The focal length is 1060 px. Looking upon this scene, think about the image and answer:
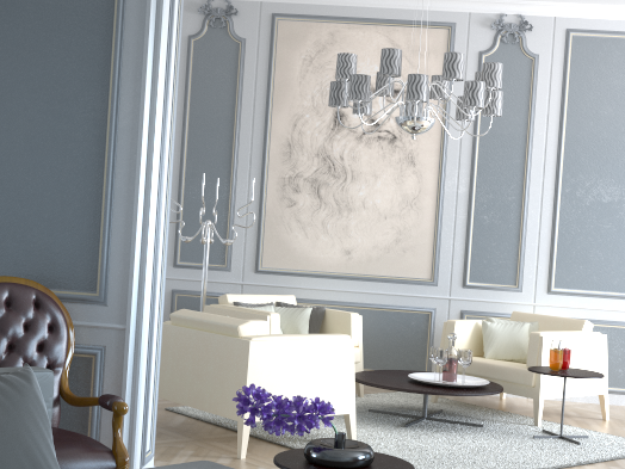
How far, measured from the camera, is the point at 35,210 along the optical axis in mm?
3914

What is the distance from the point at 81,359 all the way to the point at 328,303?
369cm

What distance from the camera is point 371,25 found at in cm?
746

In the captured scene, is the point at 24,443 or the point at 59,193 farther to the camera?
the point at 59,193

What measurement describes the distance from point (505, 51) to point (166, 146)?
3.96 metres

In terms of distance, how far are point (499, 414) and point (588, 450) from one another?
1006mm

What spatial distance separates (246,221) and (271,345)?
2668 millimetres

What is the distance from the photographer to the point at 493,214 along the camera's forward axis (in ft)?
24.3

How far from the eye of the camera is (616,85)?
7339 mm

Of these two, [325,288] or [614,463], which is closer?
[614,463]

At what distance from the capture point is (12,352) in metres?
3.64

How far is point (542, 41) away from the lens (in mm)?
7379

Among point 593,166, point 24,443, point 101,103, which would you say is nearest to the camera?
point 24,443

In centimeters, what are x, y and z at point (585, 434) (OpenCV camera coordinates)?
(155, 114, 600)

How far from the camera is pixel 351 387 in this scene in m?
5.27

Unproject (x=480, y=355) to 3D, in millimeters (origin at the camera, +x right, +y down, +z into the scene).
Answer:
(1098, 790, 6920)

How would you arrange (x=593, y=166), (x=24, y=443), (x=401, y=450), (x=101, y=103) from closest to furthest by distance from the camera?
(x=24, y=443) < (x=101, y=103) < (x=401, y=450) < (x=593, y=166)

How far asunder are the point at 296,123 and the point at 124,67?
144 inches

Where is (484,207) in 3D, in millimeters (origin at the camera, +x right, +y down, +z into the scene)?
(1205, -191, 7404)

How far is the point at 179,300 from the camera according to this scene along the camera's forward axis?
7.56 m

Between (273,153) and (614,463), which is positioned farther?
(273,153)

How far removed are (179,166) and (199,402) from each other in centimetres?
281

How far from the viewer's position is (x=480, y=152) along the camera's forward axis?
7.41 meters
